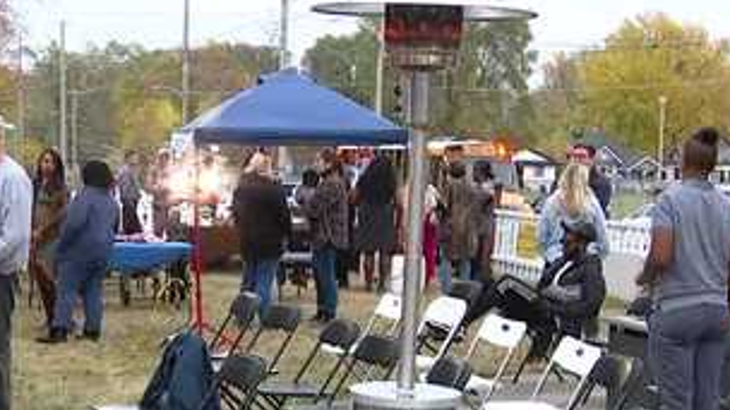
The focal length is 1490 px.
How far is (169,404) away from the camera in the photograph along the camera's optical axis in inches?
263

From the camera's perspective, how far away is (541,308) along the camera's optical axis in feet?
33.0

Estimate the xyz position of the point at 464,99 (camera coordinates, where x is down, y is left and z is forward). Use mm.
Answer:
(-5173, -4880, 73475)

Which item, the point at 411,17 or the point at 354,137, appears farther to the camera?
the point at 354,137

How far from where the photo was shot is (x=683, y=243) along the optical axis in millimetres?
6470

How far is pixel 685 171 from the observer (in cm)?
646

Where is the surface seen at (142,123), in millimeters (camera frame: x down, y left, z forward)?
(-4340, 11810, 79142)

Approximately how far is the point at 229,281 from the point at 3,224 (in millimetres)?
9471

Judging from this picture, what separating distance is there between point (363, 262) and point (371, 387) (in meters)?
11.5

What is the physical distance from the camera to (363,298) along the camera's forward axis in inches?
620

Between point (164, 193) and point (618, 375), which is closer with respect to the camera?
point (618, 375)

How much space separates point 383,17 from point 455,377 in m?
1.54

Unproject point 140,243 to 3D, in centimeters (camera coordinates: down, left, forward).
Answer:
(35, 207, 1367)

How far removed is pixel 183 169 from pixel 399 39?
1154 centimetres

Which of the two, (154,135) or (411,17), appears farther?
(154,135)

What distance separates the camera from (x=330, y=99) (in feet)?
45.9

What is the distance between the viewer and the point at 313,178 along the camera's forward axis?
57.0 ft

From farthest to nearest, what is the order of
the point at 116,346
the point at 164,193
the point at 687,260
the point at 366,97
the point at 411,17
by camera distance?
the point at 366,97
the point at 164,193
the point at 116,346
the point at 687,260
the point at 411,17

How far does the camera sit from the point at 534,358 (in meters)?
10.6

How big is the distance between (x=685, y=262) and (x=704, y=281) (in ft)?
0.39

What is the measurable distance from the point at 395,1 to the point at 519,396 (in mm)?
4685

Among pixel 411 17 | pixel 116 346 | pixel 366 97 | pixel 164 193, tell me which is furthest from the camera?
pixel 366 97

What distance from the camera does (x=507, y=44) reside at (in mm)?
75337
